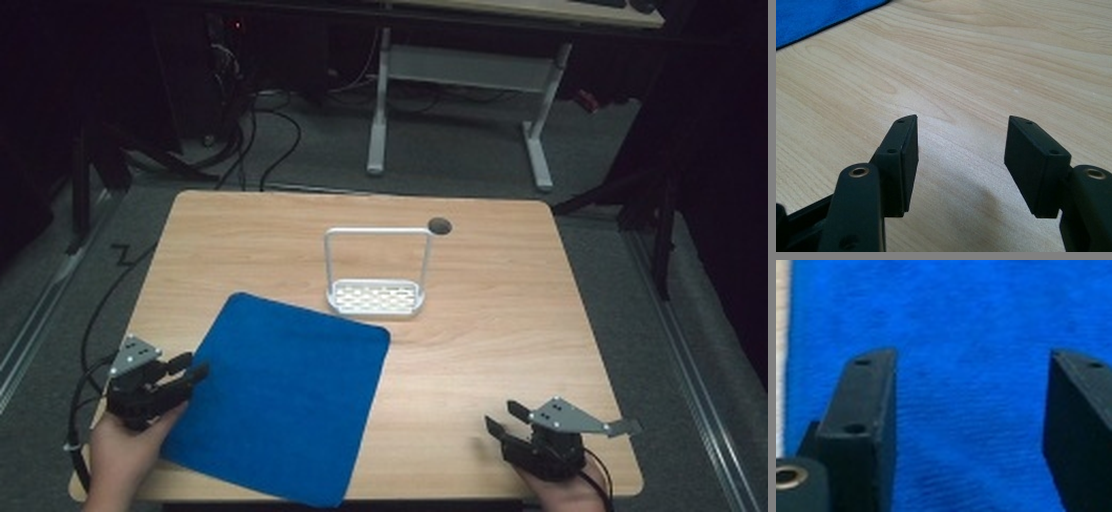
### how far the spot at pixel column 944, row 498 from the spot at pixel column 853, row 413
I need it in inches. Number only.
3.2

### how far the spot at pixel column 985, row 341 from the spot at pixel column 1088, row 474
I need it in inches. Number only.
4.2

### how far the spot at pixel column 983, row 388 from the spot at pixel column 973, row 449
I need it in inches. Number only.
0.9

### Which is nearer to us in this shot, the spot at pixel column 944, row 498 or the spot at pixel column 853, row 413?
spot at pixel column 853, row 413

### I want to know how far the spot at pixel column 1032, row 307 is from the camera. I need it in inches. Number only.
8.0

### Which object has the greater depth, the spot at pixel column 983, row 388 or the spot at pixel column 1088, row 474?
spot at pixel column 983, row 388

